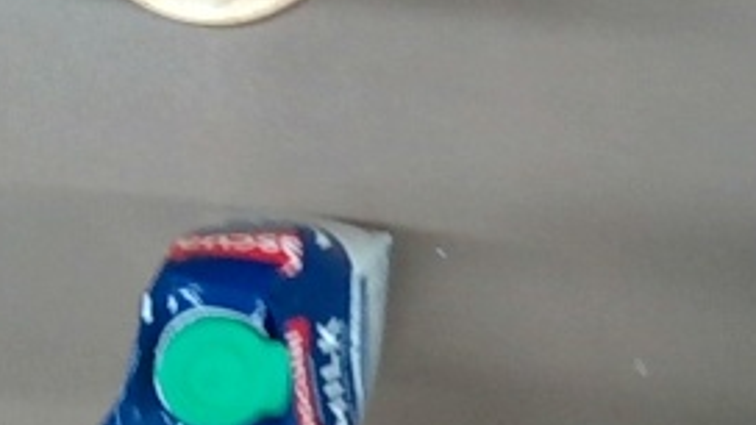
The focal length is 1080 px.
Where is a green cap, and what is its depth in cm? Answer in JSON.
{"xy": [223, 376], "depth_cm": 28.8}
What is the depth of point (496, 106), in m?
0.470
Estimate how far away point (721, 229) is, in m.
0.472
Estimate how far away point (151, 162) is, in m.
0.478
